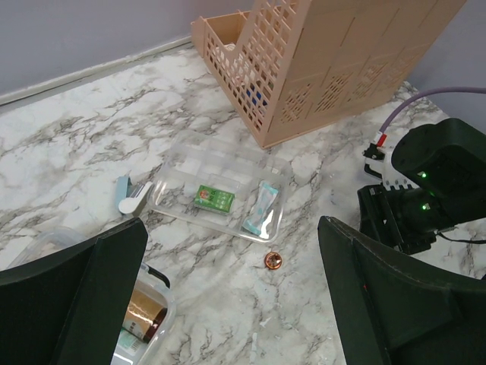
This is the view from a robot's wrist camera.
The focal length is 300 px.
### Report fingertip-to-copper coin range. Report lengths in inches. Digits only.
12.6

### What depth does the camera see the green box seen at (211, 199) at (inches)? Digits only.
18.1

### Which way is the green box from the gripper, left or right?
left

